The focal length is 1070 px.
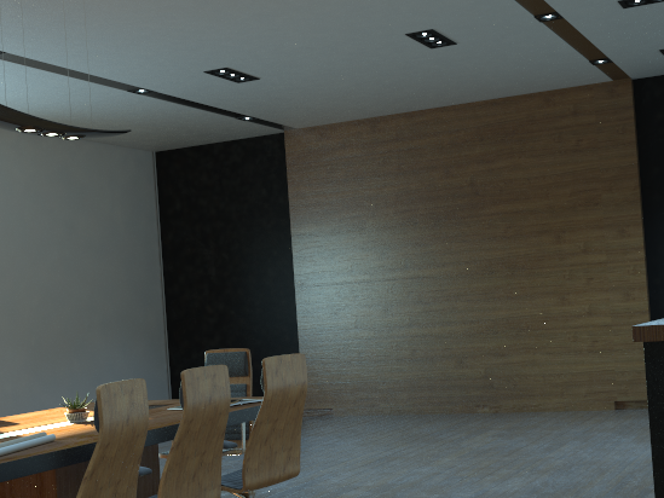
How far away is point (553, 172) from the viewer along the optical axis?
40.7ft

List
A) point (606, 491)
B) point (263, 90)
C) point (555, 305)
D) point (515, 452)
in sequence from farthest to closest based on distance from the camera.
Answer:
1. point (555, 305)
2. point (263, 90)
3. point (515, 452)
4. point (606, 491)

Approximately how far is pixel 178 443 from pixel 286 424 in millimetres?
1114

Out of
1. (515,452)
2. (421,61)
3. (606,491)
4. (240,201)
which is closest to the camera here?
(606,491)

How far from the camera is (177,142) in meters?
14.3

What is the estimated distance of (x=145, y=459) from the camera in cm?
661

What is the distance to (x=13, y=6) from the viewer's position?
7866 mm

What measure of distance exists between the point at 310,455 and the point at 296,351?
392 cm

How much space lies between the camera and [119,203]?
14167 mm

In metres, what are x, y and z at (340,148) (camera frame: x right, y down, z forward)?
(0.11, -1.27, 13.60)

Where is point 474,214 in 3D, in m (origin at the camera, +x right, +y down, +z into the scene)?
(1.71, -0.41, 12.81)

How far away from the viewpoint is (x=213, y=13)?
27.5 ft

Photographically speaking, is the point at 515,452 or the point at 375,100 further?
the point at 375,100

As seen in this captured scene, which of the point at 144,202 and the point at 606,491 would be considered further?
the point at 144,202

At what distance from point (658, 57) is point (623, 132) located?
120cm

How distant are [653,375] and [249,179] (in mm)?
10966

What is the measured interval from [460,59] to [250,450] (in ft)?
19.0

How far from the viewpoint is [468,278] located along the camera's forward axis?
42.1ft

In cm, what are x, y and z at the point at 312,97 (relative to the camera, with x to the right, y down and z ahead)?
(-21, -167, 1190)

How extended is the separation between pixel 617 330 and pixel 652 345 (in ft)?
28.5

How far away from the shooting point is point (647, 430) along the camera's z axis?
397 inches

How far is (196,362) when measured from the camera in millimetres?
14599

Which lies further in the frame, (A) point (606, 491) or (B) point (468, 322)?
(B) point (468, 322)
